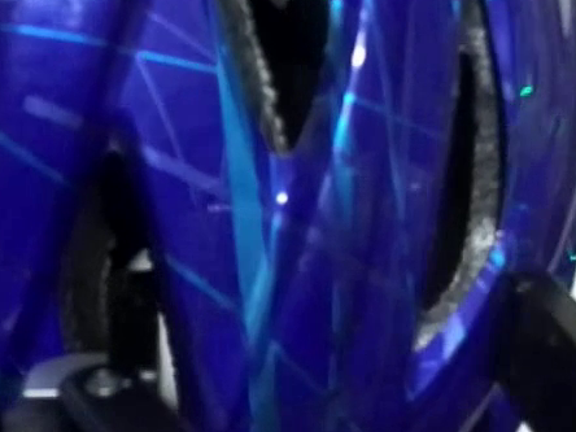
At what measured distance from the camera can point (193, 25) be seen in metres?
0.130

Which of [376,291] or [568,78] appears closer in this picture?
[376,291]

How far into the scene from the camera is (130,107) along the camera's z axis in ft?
0.423

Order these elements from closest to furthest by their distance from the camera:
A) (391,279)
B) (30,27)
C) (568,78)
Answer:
1. (30,27)
2. (391,279)
3. (568,78)

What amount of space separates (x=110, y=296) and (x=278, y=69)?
0.042 meters

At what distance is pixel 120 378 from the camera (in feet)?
0.399

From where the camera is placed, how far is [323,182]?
13.5 centimetres

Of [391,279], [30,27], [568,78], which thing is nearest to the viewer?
[30,27]

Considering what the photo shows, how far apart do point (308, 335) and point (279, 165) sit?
24 mm

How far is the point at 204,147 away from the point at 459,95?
4.8 cm

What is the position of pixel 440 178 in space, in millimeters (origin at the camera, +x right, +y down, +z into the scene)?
(23, -6, 151)

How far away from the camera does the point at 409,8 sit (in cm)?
14.1

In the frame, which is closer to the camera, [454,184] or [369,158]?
[369,158]

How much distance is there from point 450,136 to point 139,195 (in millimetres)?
53

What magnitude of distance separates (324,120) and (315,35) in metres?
0.013

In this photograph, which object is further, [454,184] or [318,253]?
[454,184]

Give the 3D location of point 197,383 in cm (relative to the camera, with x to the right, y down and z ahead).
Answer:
(-1.3, 2.3, 13.2)

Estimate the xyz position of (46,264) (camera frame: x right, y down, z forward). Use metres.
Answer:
(-0.034, 0.007, 0.130)

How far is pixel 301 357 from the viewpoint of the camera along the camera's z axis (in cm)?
13.7

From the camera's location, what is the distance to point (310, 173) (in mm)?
135

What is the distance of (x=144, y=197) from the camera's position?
0.131 meters

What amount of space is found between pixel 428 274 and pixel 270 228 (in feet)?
0.110

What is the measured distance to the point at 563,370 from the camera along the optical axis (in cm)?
14.7
